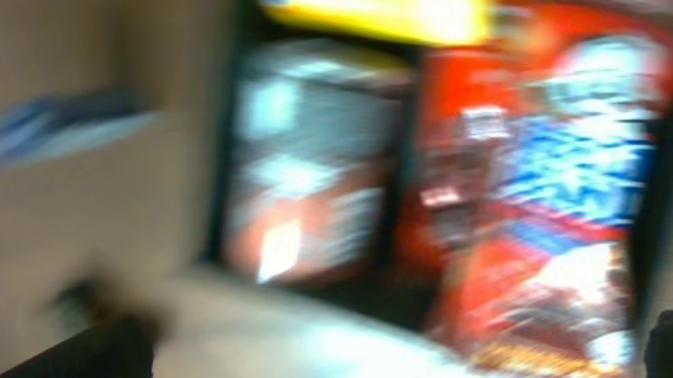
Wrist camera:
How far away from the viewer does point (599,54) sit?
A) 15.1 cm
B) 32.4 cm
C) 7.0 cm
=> A)
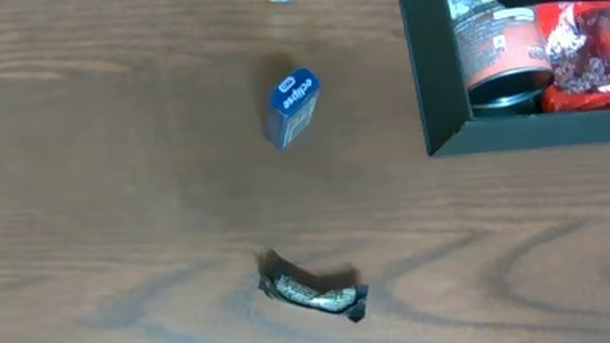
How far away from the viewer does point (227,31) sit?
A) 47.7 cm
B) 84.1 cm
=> A)
